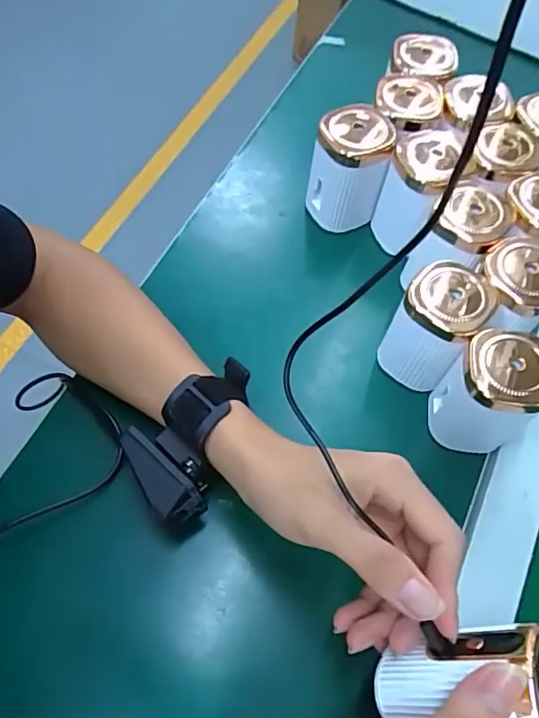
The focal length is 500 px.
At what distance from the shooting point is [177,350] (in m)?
0.32

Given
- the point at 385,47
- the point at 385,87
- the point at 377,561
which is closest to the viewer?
the point at 377,561

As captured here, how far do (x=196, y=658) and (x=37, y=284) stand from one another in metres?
0.28

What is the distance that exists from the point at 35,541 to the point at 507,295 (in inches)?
14.17

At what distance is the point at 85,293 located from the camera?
33.8 centimetres

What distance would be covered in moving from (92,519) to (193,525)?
70mm

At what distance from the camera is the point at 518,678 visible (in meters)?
0.18

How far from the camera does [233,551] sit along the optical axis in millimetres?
328

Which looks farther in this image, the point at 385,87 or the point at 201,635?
the point at 385,87

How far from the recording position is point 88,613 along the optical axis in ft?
1.01

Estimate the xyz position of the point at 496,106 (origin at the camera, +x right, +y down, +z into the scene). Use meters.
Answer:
(0.183, -0.196, 0.476)

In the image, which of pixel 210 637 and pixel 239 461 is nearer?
pixel 239 461

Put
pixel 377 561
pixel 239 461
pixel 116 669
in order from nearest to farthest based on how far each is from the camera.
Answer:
pixel 377 561
pixel 239 461
pixel 116 669

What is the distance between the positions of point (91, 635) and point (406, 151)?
0.42 m

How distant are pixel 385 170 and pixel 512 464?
24.3cm

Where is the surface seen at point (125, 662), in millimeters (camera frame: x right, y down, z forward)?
(-98, 204, 298)

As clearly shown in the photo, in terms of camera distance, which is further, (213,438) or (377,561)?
(213,438)

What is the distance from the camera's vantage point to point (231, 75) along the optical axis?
6.307 feet

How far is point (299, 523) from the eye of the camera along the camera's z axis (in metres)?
0.23

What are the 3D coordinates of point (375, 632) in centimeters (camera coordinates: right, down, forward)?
(5.2, 13.8, 23.2)

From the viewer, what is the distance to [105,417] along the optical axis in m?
0.35

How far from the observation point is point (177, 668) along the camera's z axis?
0.30m

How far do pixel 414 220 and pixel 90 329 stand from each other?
0.27m
